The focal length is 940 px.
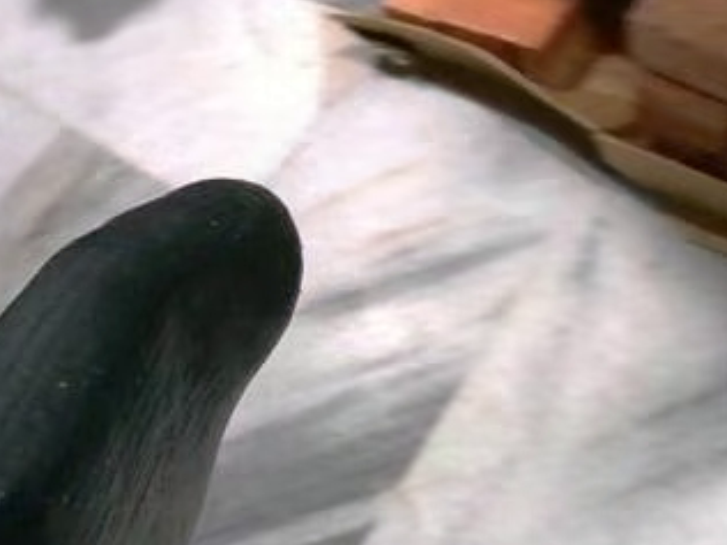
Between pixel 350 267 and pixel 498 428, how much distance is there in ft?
0.73

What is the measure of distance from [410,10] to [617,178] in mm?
292

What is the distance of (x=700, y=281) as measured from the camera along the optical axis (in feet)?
2.63

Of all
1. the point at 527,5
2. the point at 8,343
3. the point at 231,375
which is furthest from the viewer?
the point at 527,5

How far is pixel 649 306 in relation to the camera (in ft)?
2.66

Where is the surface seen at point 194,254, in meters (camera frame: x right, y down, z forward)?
(-0.014, -0.002, 0.084)

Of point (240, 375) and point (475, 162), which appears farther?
point (475, 162)

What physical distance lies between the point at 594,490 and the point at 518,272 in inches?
8.35

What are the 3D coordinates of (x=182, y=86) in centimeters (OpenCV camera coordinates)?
(-21.1, -22.3, 113.7)

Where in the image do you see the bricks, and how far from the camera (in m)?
(686, 51), 0.715 m

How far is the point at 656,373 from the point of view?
781 millimetres

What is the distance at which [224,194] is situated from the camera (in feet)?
0.31

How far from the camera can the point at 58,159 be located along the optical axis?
1.15 m

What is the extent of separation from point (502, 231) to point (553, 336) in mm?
121

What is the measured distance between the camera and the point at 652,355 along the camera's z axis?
79.0 centimetres

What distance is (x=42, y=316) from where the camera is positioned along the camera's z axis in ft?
0.24

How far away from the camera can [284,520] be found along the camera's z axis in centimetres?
84.7

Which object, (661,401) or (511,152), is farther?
(511,152)
